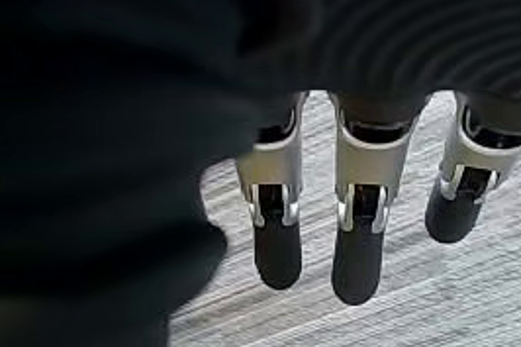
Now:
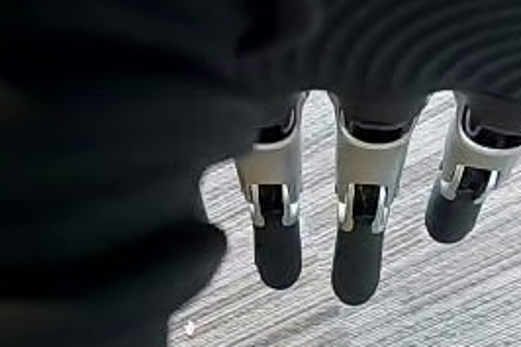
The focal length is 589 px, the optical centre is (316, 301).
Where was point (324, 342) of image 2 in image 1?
[418, 262]
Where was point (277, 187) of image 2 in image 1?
on the gripper
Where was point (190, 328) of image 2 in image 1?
hidden
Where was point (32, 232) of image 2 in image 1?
on the gripper
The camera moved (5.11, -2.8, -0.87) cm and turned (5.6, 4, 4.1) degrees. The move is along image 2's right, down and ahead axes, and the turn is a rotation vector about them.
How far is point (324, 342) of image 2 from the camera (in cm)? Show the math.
In image 1: (418, 262)
Lens distortion: small
Corrected for the turn = (418, 262) rotated by (-5.6, -4, -4.1) degrees = (375, 314)
Disparity in x = 375 - 324 = 51 px
Pixels from centre = 375 - 316 = 59 px
Depth = (focal length * move right - pixels from centre * move ahead) / disparity = (589 * 5.11 - 59 * (-0.87)) / 51 = (3009.79 - (-51.33)) / 51 = 3061.12 / 51 = 60.0 cm
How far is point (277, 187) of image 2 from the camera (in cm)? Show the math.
In image 1: it moves with the camera, so can't triangulate
Depth: about 13.4 cm
